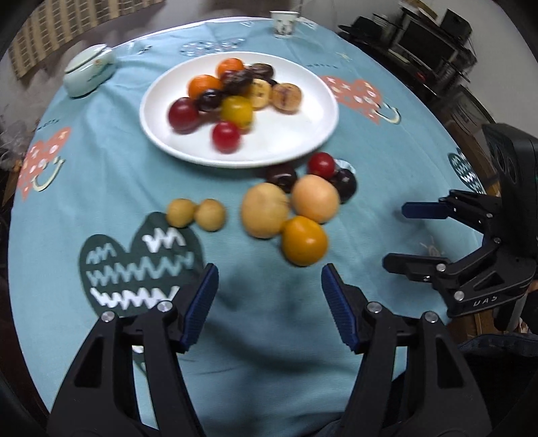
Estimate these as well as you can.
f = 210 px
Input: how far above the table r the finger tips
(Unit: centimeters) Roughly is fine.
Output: 4 cm
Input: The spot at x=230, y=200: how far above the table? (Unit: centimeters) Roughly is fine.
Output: 0 cm
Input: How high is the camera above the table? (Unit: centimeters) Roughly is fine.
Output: 17 cm
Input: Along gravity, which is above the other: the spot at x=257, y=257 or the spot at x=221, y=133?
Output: the spot at x=221, y=133
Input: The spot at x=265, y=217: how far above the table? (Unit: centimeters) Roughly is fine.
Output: 3 cm
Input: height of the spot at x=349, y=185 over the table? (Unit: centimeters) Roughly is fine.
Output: 2 cm
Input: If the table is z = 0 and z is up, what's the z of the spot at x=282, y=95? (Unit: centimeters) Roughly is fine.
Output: 3 cm
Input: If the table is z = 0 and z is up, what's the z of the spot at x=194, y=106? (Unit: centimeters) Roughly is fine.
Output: 3 cm
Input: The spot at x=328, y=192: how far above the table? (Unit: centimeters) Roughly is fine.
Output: 3 cm
